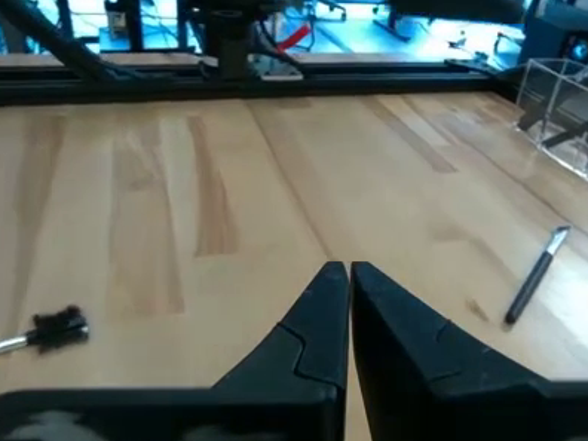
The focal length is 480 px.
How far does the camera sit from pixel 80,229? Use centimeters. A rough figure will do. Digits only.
34
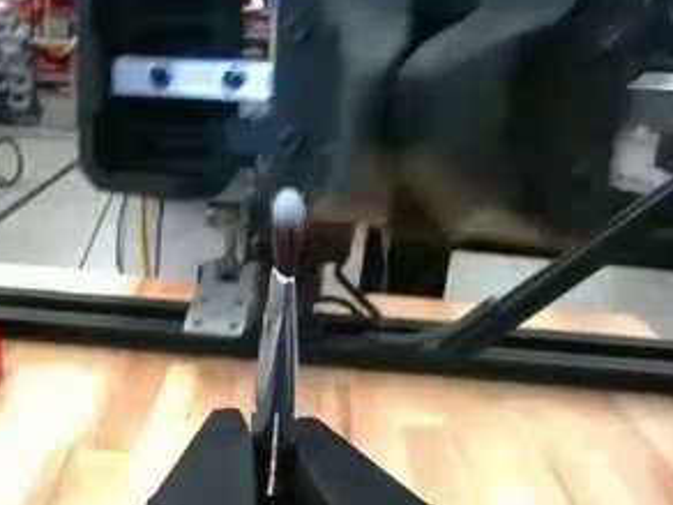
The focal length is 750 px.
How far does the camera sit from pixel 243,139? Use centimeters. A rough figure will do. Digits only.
19
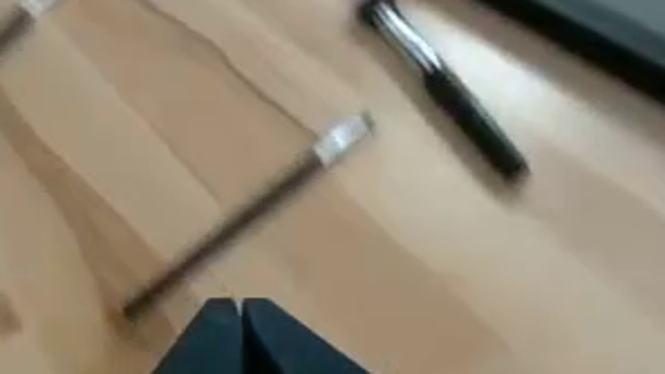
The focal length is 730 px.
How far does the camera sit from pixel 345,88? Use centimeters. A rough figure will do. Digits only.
34
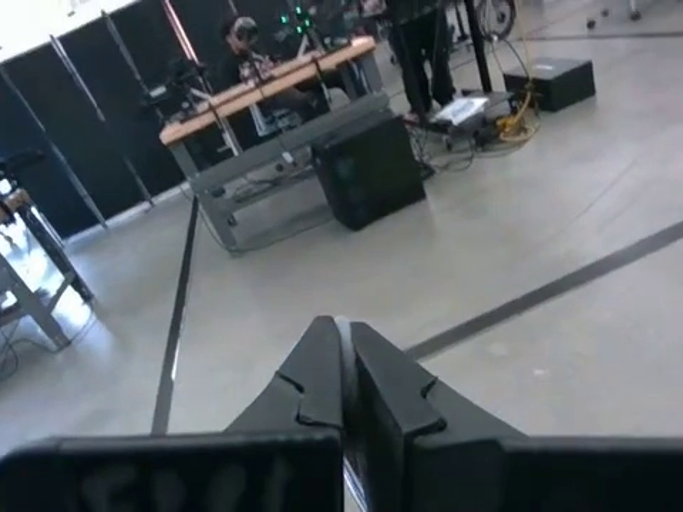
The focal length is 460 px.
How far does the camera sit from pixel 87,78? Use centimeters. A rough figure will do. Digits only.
392
